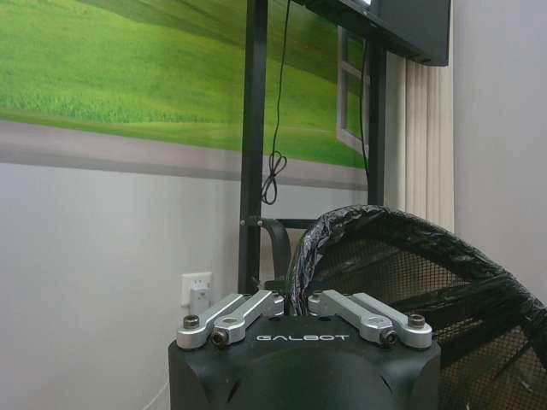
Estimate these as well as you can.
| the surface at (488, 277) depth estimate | 11.0 in |
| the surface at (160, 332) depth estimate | 33.3 in |
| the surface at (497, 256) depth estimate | 50.8 in |
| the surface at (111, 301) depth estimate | 30.7 in |
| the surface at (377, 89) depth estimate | 45.2 in |
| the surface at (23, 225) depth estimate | 26.9 in |
